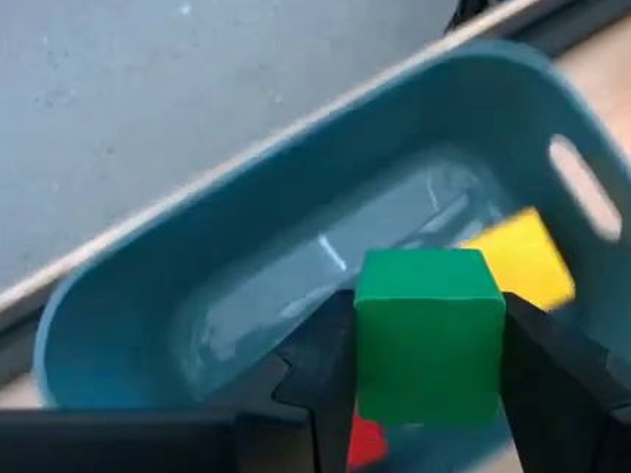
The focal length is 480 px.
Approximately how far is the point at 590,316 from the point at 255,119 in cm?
94.9

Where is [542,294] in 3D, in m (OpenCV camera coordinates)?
(0.069, 0.018, 0.137)

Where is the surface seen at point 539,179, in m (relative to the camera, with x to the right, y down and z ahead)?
(0.072, -0.018, 0.146)

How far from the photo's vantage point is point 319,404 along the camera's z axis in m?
0.07

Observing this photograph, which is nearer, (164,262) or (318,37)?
(164,262)

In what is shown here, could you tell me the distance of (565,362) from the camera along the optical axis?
0.07 m

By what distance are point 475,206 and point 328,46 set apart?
0.95 meters

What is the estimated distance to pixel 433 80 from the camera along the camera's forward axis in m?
0.13

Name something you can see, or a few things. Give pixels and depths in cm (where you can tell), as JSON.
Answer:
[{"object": "red block", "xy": [365, 442]}, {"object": "green cube", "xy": [428, 334], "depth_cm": 9.0}, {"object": "teal bowl", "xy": [614, 287], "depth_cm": 13.4}, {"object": "yellow block", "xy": [524, 256], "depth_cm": 13.8}]

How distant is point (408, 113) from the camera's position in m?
0.14

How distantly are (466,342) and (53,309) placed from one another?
95mm

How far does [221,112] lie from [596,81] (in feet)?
3.07

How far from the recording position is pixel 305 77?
1.03 m

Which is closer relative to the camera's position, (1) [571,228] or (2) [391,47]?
(1) [571,228]

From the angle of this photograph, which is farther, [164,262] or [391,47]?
[391,47]

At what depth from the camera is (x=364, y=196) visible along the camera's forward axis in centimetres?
17.1

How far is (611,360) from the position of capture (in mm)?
67

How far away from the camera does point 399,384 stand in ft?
0.31
